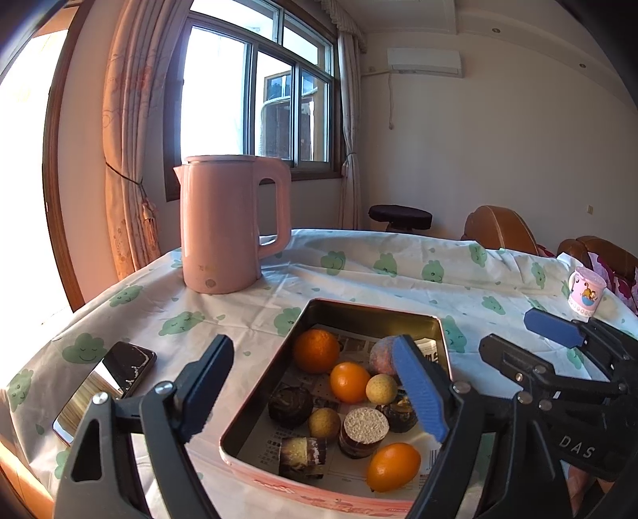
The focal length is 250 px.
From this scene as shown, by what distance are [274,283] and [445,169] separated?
7.886 ft

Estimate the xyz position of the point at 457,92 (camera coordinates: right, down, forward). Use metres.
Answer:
(1.473, -1.828, 1.627)

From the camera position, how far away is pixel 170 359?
229 millimetres

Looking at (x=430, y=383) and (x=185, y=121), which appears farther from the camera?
(x=185, y=121)

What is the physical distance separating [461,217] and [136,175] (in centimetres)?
262.3

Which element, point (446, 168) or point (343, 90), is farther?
point (446, 168)

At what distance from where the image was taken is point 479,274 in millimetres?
397

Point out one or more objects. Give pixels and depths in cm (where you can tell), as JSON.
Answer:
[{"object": "pink lidded cup", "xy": [585, 293]}, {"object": "pink kettle", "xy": [231, 223], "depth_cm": 34.6}, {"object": "phone", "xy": [106, 389]}, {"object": "pink metal tin", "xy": [443, 343], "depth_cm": 20.2}, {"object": "brownish round fruit", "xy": [380, 355], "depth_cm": 20.0}]

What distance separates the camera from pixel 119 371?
0.19 metres

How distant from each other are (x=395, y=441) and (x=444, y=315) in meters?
0.21

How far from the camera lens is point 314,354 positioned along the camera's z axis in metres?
0.21

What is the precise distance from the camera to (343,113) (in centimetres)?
194.9

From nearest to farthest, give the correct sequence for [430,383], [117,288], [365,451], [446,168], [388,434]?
1. [430,383]
2. [365,451]
3. [388,434]
4. [117,288]
5. [446,168]

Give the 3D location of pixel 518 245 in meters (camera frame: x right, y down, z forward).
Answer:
(1.149, -0.156, 0.990)

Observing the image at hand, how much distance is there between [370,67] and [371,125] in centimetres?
73.5

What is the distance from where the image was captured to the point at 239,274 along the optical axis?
37.8cm

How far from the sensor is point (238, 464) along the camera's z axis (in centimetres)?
10.2

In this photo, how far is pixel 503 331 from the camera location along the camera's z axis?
10.39 inches
